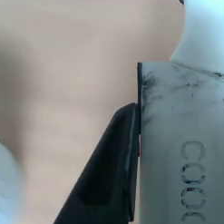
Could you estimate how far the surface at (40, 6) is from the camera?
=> 50.1 centimeters
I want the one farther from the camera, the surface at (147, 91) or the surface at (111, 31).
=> the surface at (111, 31)
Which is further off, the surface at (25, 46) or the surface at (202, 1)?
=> the surface at (25, 46)
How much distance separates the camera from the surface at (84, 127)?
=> 37.7 centimeters
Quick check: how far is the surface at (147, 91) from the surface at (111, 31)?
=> 35.1 centimeters
